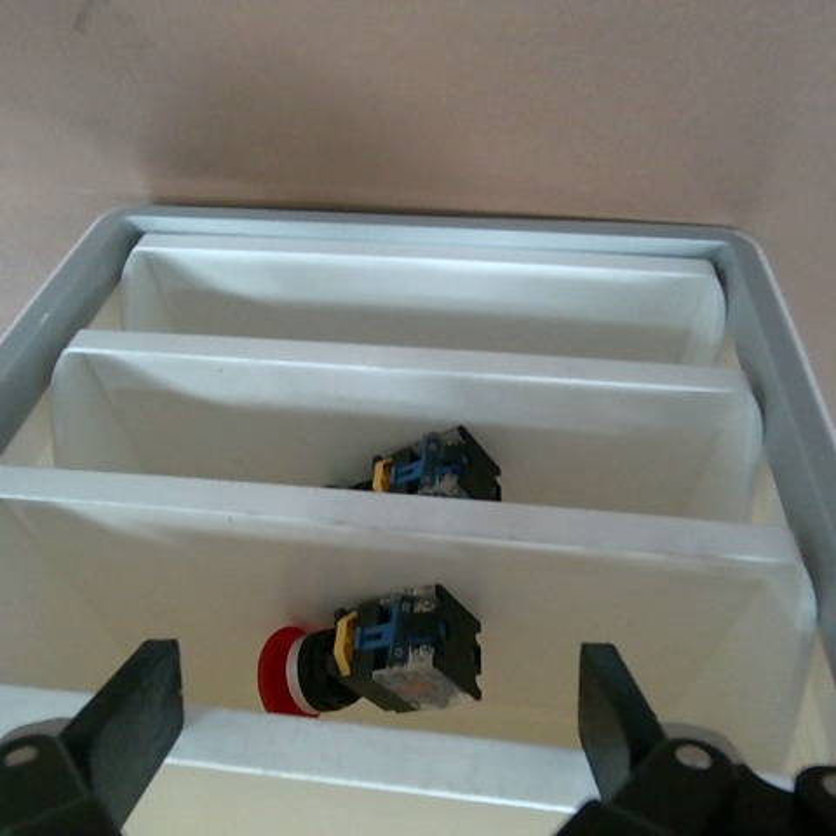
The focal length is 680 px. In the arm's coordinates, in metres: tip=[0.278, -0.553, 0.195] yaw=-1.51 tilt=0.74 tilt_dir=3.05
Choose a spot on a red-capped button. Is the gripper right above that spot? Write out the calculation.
Red-capped button: at (364, 648)
Spot straight below the gripper: (381, 680)
Error right in the image ≈ -0.016 m
Error up in the image ≈ -0.058 m (measured in the arm's xy plane; from this camera angle, the point appears above the landing spot)
Image right, in the arm's axes = (cos(yaw), sin(yaw)) = (cos(-1.51), sin(-1.51)) = (0.061, -0.998)
Image up, in the arm's axes = (-sin(yaw), cos(yaw)) = (0.998, 0.061)
Move = error right × image right + error up × image up = -0.016 × (0.061, -0.998) + (-0.058) × (0.998, 0.061) = (-0.059, 0.012) m
Goal = tip + move = (0.278, -0.553) + (-0.059, 0.012) = (0.219, -0.541) m
Distance to move = √((-0.059)² + 0.012²) = 0.060 m
Lined up (within 0.02 m)? 0.060 ≥ 0.02, so no
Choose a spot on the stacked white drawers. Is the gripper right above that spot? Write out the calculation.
Stacked white drawers: at (382, 523)
Spot straight below the gripper: (381, 680)
Error right in the image ≈ -0.008 m
Error up in the image ≈ -0.005 m (measured in the arm's xy plane; from this camera angle, the point appears above the landing spot)
Image right, in the arm's axes = (cos(yaw), sin(yaw)) = (cos(-1.51), sin(-1.51)) = (0.061, -0.998)
Image up, in the arm's axes = (-sin(yaw), cos(yaw)) = (0.998, 0.061)
Move = error right × image right + error up × image up = -0.008 × (0.061, -0.998) + (-0.005) × (0.998, 0.061) = (-0.005, 0.008) m
Goal = tip + move = (0.278, -0.553) + (-0.005, 0.008) = (0.273, -0.545) m
Distance to move = √((-0.005)² + 0.008²) = 0.009 m
Lined up (within 0.02 m)? 0.009 < 0.02, so yes
